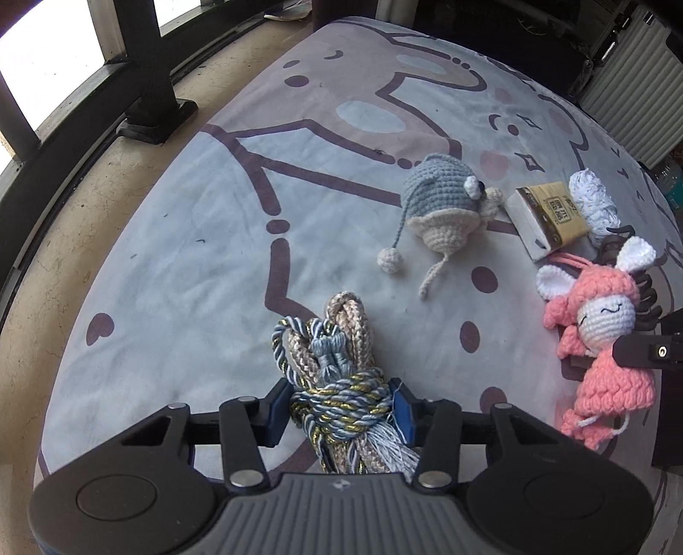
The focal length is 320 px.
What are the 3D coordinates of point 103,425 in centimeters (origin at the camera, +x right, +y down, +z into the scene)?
(-14.7, 7.1, 14.7)

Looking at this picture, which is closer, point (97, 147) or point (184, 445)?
point (184, 445)

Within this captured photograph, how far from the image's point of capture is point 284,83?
0.26 metres

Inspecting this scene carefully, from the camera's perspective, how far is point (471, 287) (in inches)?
7.89

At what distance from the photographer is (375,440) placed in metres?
0.12

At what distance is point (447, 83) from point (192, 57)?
0.39 metres

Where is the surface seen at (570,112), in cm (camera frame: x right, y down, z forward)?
(36.8, -31.7, 33.0)

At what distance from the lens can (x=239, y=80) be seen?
1.119 feet

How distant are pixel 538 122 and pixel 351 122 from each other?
0.882 ft

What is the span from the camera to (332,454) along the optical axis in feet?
0.42

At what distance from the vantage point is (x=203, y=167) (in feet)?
0.71

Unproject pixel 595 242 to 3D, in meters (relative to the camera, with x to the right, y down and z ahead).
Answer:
(0.248, -0.066, 0.229)

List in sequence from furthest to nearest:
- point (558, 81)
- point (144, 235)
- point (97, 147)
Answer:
point (558, 81) → point (97, 147) → point (144, 235)

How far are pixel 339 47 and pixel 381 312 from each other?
35.6cm

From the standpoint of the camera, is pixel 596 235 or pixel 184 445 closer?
pixel 184 445

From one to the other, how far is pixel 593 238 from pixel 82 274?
488 mm

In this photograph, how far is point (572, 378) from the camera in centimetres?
18.8

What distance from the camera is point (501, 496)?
50 mm

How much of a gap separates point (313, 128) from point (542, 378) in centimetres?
26.5

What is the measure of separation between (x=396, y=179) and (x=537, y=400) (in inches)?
7.47

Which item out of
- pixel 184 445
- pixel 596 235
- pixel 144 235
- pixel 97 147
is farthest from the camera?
pixel 97 147

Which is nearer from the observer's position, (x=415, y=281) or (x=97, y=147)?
(x=415, y=281)

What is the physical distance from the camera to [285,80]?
26.1cm
